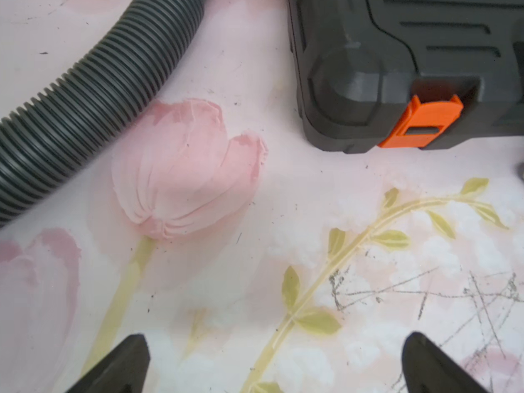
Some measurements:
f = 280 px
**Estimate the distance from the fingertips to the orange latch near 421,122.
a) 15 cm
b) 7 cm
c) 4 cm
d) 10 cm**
a)

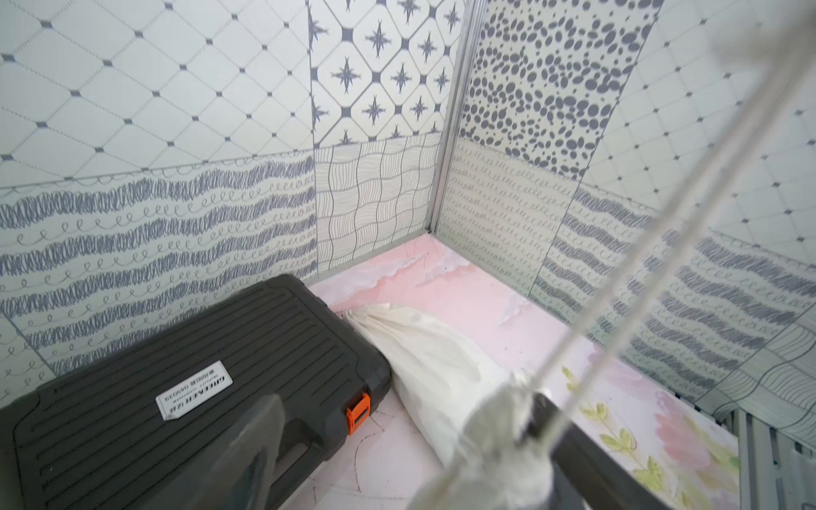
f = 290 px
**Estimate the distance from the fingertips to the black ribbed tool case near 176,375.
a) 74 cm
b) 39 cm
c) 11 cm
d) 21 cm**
b)

